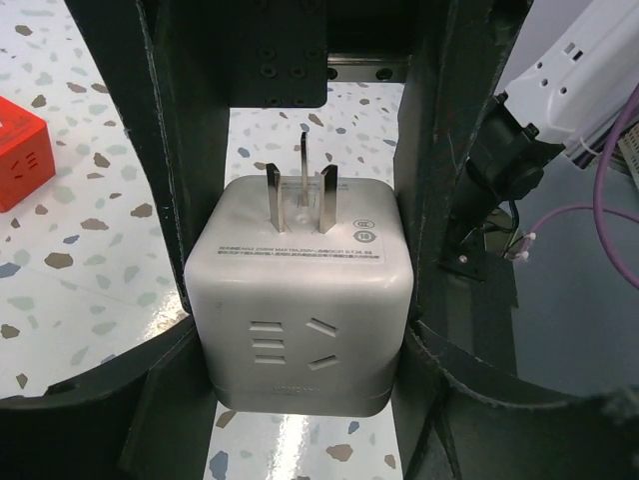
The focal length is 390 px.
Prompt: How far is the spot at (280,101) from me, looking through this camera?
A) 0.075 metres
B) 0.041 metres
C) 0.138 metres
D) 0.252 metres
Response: C)

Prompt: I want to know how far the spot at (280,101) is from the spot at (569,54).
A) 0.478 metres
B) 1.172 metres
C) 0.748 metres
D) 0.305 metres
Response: D)

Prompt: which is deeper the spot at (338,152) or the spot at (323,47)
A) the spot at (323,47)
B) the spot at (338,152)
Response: B)

